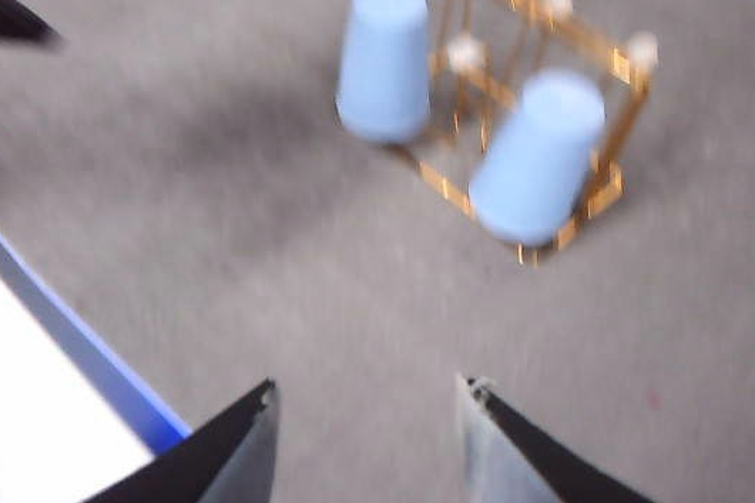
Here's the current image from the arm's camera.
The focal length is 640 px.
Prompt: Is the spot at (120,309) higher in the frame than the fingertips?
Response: Yep.

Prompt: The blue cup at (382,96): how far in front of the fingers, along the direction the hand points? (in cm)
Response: 41.5

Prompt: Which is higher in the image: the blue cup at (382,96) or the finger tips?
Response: The blue cup at (382,96).

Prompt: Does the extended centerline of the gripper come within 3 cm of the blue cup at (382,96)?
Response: Yep.

